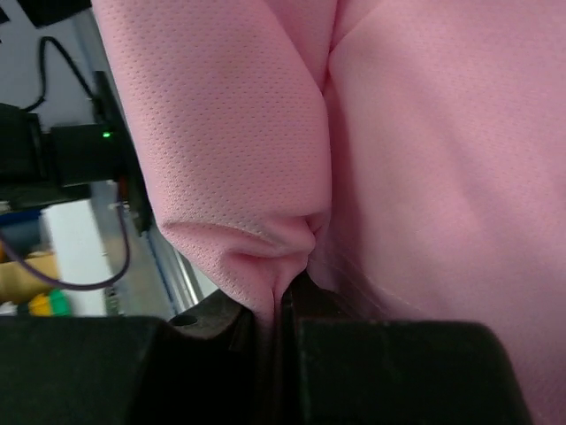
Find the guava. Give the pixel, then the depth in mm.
No guava in view, so I can't say.

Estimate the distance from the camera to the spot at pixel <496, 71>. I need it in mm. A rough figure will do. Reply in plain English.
The spot at pixel <496, 71> lies at roughly 69 millimetres from the camera.

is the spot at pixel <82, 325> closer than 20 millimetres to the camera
no

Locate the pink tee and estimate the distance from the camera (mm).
<424, 177>, 87 millimetres

